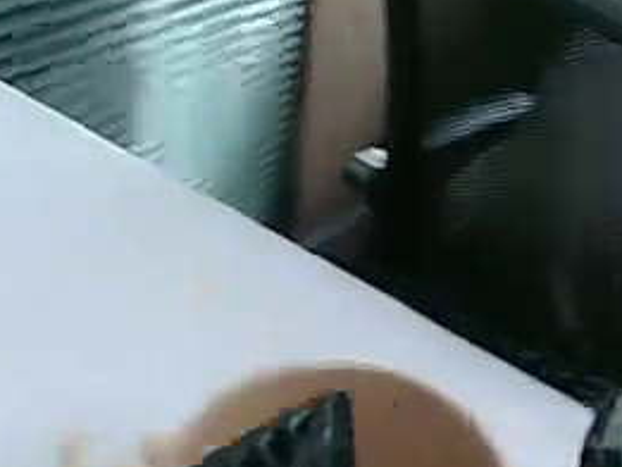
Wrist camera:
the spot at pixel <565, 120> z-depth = 72.3 centimeters
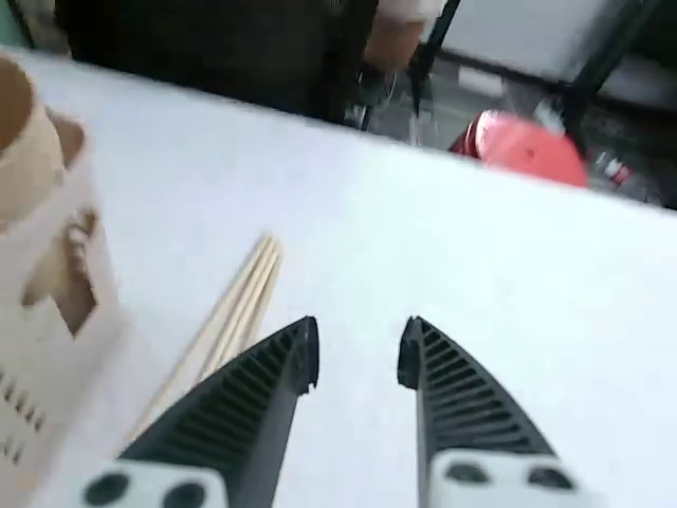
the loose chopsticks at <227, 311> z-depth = 32.1 centimeters
